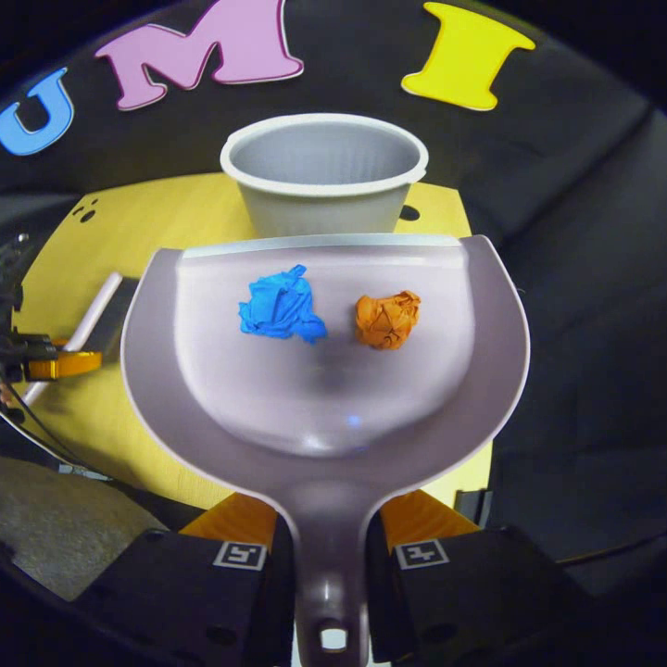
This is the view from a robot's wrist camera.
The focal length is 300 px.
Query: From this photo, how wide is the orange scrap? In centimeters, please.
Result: 3.6
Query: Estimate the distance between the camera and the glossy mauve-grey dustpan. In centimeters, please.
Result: 15.6
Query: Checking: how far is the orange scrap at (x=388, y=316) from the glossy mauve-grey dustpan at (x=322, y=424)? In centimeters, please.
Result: 7.7
